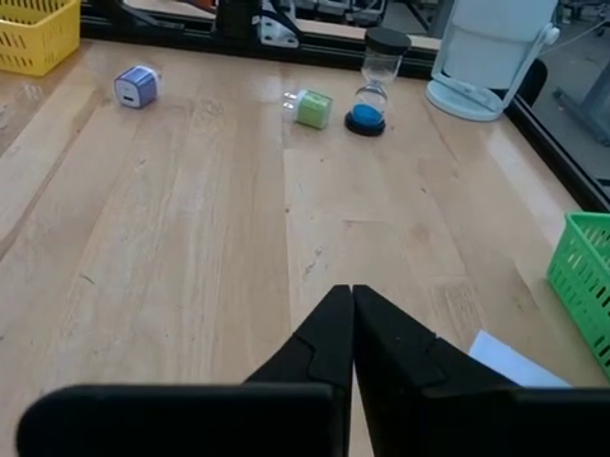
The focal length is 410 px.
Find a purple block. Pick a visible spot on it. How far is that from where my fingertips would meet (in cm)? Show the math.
Where the fingertips would meet: at (351, 301), depth ≈ 10.9 cm
Purple block: at (135, 86), depth ≈ 40.1 cm
Ahead = object depth - fingertip depth = 40.1 - 10.9 = 29.2 cm
Right of the fingertips ≈ -18.2 cm
Down from the fingertips ≈ -15.9 cm
Straight-line distance = sqrt(ahead^2 + right^2 + down^2) = sqrt(29.2^2 + (-18.2)^2 + (-15.9)^2) = 37.9 cm
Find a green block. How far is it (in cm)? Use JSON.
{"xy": [313, 108], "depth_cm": 42.8}
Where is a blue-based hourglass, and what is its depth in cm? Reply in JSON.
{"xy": [375, 78], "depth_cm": 41.6}
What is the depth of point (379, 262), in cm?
31.6
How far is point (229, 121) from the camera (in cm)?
42.8
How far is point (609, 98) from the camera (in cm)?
274.4
